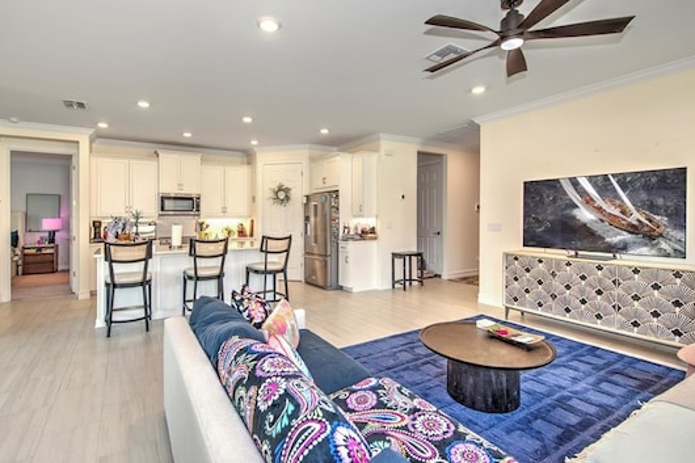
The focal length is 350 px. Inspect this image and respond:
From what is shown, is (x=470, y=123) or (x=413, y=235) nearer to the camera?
(x=470, y=123)

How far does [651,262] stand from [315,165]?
5.21 metres

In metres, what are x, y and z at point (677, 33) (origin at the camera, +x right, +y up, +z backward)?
(2.67, 1.62, -2.95)

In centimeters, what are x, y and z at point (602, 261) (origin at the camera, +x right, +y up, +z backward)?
(263, -31, -378)

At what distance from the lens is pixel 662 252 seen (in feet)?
12.0

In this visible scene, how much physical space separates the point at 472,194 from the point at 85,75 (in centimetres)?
720

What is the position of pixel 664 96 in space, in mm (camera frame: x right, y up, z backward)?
(3200, 1376, -3691)

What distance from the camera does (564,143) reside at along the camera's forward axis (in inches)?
175

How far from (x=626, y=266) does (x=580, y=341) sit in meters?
0.89

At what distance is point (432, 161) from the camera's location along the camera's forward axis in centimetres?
791

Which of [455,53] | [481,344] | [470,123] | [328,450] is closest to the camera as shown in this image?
[328,450]

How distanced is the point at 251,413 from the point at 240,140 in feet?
20.4

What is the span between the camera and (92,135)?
19.1ft

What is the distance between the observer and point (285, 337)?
6.37 ft

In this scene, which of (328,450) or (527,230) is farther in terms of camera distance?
(527,230)

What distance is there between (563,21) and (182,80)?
11.6 feet

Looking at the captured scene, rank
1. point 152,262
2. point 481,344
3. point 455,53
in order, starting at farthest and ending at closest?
point 152,262, point 455,53, point 481,344

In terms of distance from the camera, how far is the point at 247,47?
116 inches

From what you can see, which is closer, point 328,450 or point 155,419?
point 328,450

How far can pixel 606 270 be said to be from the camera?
3.73 metres

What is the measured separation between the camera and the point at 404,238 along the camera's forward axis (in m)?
6.88

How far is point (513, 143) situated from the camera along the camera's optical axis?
498 cm

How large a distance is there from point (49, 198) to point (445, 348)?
10033 mm
